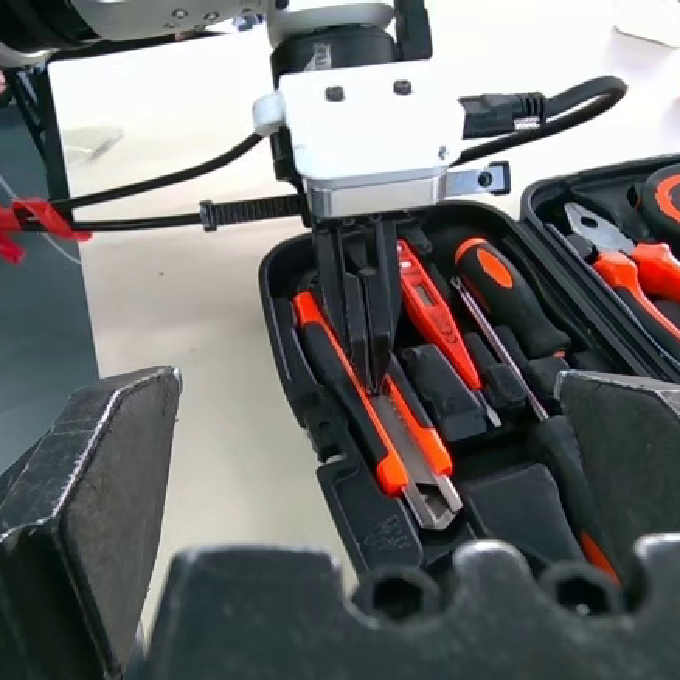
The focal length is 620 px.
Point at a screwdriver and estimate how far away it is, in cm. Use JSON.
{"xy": [489, 275], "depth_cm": 29.5}
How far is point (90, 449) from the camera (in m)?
0.067
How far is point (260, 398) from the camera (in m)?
0.275
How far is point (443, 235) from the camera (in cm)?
32.9
